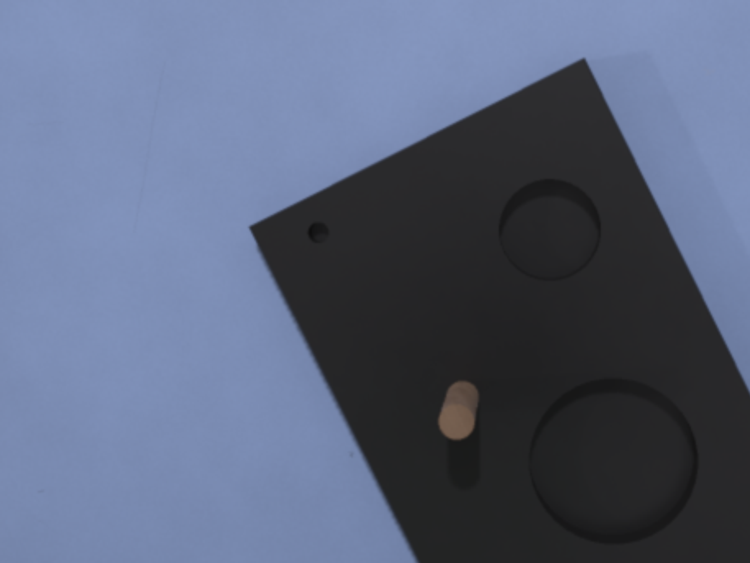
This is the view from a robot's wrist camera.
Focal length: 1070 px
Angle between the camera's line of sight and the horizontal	80°
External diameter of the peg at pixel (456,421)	7 mm
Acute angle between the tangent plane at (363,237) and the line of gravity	90°
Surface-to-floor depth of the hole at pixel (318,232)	4 mm
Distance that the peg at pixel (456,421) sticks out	24 mm
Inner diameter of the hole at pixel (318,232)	5 mm
